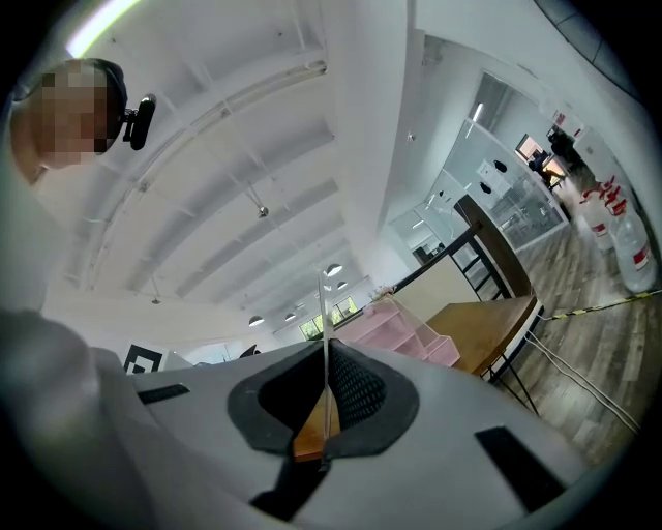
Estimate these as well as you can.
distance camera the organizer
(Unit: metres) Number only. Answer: 0.42
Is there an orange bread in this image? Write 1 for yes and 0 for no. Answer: 0
